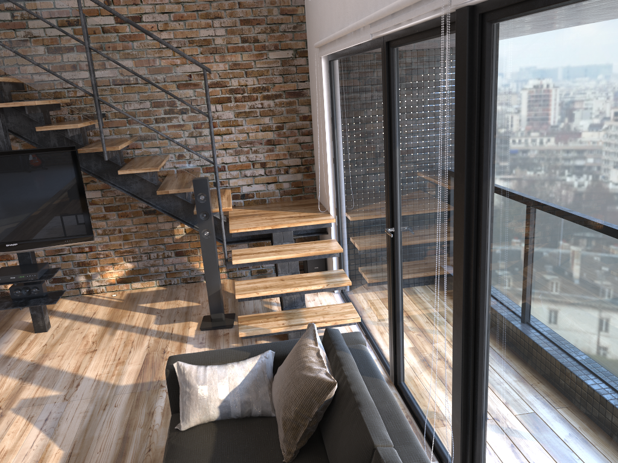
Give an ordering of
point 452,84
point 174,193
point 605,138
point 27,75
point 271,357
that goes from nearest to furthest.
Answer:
point 605,138 → point 452,84 → point 271,357 → point 27,75 → point 174,193

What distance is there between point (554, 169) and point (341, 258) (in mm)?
3286

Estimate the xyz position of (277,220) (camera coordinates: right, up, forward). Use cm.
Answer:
(-26, 17, 456)

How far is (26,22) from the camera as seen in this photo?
3.69 meters

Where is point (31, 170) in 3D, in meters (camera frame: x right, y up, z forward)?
(-2.05, 0.51, 3.96)

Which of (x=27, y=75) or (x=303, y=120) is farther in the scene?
(x=303, y=120)

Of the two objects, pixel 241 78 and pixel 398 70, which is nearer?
pixel 398 70

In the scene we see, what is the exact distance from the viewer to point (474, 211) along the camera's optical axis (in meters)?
1.95

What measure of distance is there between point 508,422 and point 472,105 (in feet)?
3.74

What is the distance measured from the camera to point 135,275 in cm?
526

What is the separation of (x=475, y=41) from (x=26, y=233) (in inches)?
142

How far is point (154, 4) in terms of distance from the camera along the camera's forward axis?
4.65 m

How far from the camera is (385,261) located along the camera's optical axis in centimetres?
328

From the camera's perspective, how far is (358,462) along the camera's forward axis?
5.97ft

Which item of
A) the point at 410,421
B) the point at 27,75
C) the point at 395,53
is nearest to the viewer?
the point at 395,53

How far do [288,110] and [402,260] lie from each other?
8.42 feet

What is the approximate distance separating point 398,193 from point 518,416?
55.9 inches

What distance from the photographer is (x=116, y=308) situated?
485 centimetres

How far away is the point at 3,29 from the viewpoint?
368 centimetres

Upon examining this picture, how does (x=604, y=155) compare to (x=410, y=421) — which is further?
(x=410, y=421)

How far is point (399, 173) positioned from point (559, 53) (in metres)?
1.49

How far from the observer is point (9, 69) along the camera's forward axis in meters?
3.75

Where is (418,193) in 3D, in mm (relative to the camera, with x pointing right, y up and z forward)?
(537, 228, 2624)
